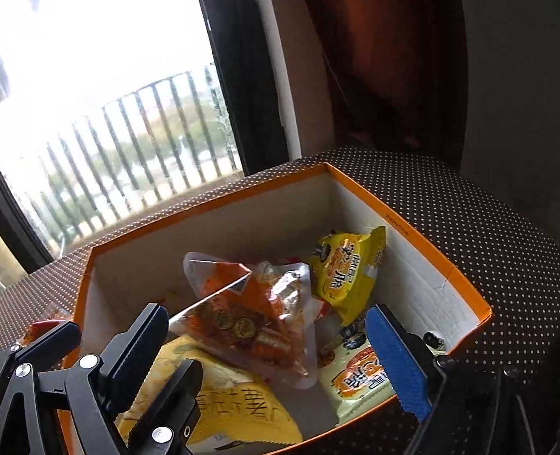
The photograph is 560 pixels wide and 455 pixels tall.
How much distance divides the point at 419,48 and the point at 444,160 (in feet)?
0.850

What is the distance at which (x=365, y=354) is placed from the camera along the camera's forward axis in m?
0.179

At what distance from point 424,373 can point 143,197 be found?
767mm

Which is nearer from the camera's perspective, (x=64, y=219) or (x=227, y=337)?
(x=227, y=337)

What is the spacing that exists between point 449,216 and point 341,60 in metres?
0.327

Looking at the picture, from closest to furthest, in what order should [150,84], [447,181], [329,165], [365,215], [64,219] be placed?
[365,215], [329,165], [447,181], [150,84], [64,219]

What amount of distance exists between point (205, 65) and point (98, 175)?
405 mm

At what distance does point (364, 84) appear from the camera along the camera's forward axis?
16.48 inches

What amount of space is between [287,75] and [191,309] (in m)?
0.497

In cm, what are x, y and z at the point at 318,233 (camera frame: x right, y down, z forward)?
(4.6, 0.7, 31.5)

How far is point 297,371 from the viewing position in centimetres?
14.8

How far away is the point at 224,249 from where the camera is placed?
0.935 feet

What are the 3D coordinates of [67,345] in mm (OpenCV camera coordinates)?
(-118, 65, 100)

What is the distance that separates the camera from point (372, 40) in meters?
0.345

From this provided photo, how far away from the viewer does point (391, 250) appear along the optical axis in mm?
210

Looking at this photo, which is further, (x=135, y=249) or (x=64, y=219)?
(x=64, y=219)

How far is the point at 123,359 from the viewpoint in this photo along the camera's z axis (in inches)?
2.62

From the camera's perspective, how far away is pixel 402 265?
201 millimetres

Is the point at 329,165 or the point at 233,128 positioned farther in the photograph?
the point at 233,128

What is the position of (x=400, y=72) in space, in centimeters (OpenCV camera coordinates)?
(21.3, -27.2, 36.7)

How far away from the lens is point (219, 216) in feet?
0.864

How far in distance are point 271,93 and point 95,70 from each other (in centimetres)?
43.6

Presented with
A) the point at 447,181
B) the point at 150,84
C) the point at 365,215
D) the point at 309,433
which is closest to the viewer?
the point at 309,433
